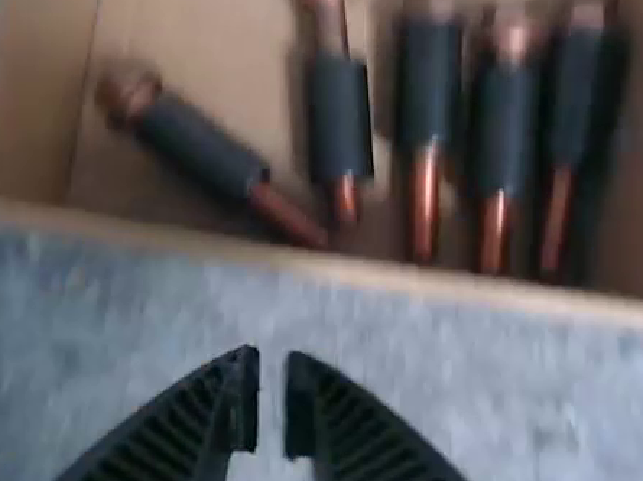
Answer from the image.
Would the brown cardboard box at (48,55) be more than 11 cm from the camera in this shot? True or false?
Answer:
true
What's the camera's distance to the spot at pixel (149,7)? Answer in a sentence.
Answer:
The spot at pixel (149,7) lies at roughly 19.9 cm from the camera.
Estimate the camera's range to the spot at pixel (188,475). Answer in a sentence.
Answer:
The range from the camera to the spot at pixel (188,475) is 9.3 cm.
Which would the camera see as farther away: the spot at pixel (184,410) or the spot at pixel (317,109)? Answer in a sentence.
Answer:
Out of the spot at pixel (184,410) and the spot at pixel (317,109), the one further from the camera is the spot at pixel (317,109).
Give the depth of the spot at pixel (32,91) relative to the camera. Answer in a sentence.
Answer:
Seen from the camera, the spot at pixel (32,91) lies at a depth of 17.0 cm.
what depth is the spot at pixel (314,340) at
Answer in a sentence.
Answer:
The depth of the spot at pixel (314,340) is 19.2 cm.
